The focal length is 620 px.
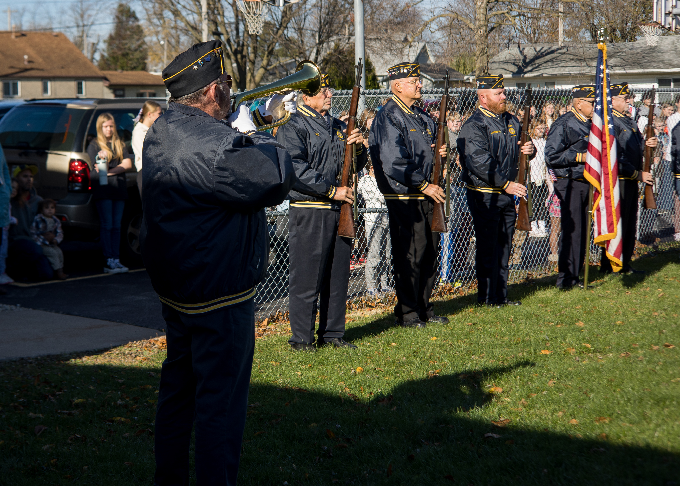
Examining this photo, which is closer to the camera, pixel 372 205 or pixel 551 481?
pixel 551 481

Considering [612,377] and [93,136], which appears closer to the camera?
[612,377]

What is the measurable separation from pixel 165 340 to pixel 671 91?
9179mm

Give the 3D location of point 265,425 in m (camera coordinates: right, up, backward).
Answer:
(-0.48, -1.19, -4.04)

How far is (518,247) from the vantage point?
9.64 metres

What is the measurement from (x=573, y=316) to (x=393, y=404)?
2794 mm

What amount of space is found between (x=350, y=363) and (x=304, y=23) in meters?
26.5

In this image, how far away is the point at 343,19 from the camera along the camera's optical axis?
94.6 feet

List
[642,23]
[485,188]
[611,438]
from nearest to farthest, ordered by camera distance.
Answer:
[611,438]
[485,188]
[642,23]

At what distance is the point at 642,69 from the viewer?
93.4 ft

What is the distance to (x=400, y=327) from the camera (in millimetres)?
6145

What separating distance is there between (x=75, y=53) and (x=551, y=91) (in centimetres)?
5656

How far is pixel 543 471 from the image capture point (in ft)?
10.4

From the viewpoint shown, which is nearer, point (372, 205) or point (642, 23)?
point (372, 205)

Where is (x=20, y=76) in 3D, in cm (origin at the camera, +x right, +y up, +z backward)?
(-2645, 1380, -5138)

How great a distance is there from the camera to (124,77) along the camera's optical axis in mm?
59062

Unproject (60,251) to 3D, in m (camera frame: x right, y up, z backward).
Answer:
(-4.04, -0.12, -8.96)

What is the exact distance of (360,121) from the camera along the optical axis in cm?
733

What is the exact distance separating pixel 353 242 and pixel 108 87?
56112mm

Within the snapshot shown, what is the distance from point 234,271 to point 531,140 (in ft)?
20.1

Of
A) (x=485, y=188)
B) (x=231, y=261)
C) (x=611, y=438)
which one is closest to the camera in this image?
(x=231, y=261)

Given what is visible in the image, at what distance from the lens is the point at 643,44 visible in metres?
29.2

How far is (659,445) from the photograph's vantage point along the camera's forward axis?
10.8 feet
